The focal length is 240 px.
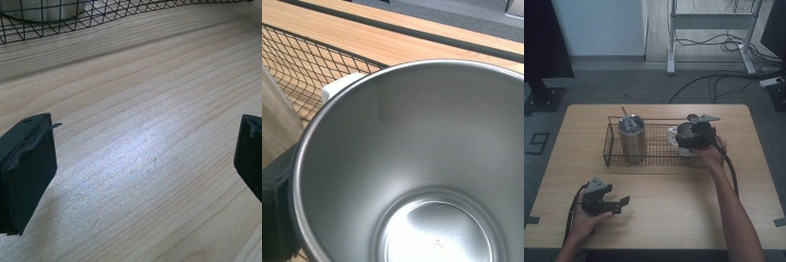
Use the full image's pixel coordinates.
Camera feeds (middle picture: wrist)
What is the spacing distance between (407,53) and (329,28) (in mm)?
139

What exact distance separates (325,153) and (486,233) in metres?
0.081

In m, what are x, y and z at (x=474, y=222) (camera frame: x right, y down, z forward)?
(0.039, 0.044, 0.111)

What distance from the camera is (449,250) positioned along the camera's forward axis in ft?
0.339

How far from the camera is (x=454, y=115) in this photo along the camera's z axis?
3.89 inches

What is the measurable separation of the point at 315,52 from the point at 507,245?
32.5cm

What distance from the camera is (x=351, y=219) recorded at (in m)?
0.093

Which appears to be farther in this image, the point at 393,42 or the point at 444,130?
the point at 393,42

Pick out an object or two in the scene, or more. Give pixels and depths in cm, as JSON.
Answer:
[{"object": "steel cup", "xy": [460, 168], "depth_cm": 11.2}]

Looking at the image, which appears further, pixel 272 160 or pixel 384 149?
pixel 272 160

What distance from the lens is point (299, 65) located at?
321 mm

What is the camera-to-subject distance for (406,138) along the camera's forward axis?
0.106 meters

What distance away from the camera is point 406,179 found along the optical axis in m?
0.117

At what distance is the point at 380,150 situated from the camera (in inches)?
4.03

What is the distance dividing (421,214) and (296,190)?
0.073 m

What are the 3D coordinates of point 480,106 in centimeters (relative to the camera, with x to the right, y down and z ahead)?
(3.5, -1.0, 9.3)

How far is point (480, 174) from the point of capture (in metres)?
0.106
